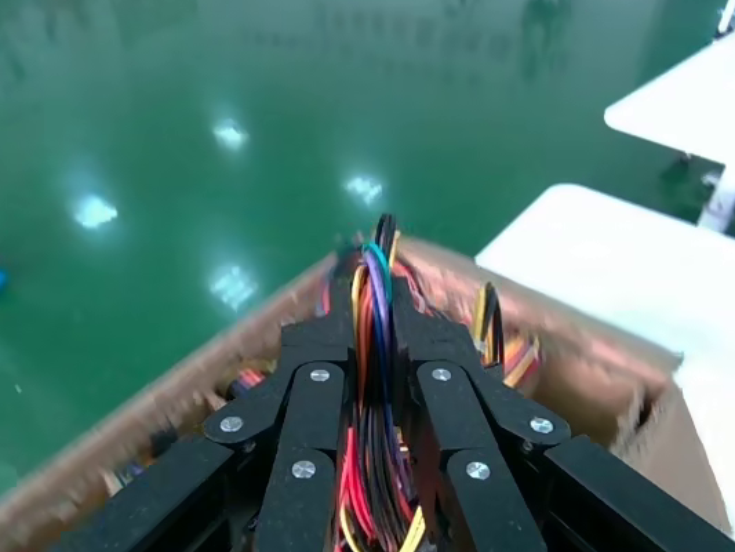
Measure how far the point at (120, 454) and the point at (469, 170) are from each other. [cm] 219.7 cm
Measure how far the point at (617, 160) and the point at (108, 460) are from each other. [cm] 252.1 cm
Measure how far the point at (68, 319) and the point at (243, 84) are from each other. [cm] 166.5 cm
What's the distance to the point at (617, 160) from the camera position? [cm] 251.1 cm
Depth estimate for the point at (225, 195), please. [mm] 2253 mm
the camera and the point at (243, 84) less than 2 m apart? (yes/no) No
